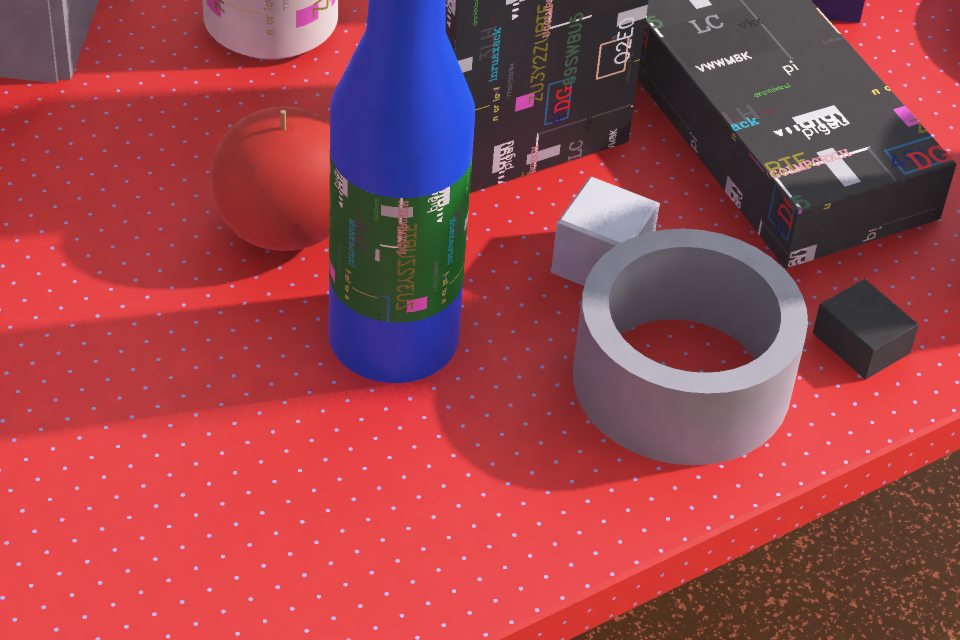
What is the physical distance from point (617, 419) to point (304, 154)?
0.188m

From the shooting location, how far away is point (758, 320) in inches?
38.87

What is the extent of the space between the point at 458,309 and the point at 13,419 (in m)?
0.202

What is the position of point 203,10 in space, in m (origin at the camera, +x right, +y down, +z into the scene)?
(-0.144, -0.161, 1.130)

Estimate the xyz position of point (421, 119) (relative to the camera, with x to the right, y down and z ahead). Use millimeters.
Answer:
(-23, -80, 873)

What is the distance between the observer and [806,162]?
1038 mm

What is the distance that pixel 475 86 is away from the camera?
101.5 centimetres

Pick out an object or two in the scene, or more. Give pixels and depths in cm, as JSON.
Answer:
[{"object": "box", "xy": [792, 123], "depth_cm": 105.7}]

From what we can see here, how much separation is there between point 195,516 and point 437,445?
4.37 inches

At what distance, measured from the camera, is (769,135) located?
1.050 meters

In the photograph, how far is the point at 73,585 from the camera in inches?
35.21

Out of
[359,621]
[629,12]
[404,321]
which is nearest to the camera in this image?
[359,621]

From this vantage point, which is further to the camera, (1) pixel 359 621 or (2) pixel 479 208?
(2) pixel 479 208

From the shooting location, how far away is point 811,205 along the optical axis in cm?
101.8

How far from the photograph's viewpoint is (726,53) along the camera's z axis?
109.1cm

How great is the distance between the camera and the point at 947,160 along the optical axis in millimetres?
1045

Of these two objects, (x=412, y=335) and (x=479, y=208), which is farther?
(x=479, y=208)

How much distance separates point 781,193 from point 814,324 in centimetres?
6.4
